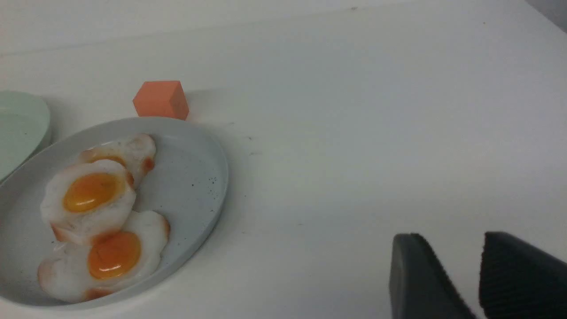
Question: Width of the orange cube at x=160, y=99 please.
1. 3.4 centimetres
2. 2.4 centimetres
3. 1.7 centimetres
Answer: 1.

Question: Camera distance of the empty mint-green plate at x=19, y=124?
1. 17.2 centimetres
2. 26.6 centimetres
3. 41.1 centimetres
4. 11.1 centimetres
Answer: 3.

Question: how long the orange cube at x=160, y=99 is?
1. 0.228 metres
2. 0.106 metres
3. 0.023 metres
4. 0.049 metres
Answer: 4.

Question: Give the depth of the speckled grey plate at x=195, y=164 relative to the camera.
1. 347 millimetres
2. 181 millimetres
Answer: 1.

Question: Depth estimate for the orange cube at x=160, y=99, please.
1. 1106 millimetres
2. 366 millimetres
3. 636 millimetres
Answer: 2.

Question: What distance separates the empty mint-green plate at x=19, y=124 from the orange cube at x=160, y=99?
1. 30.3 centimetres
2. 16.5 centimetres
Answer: 2.

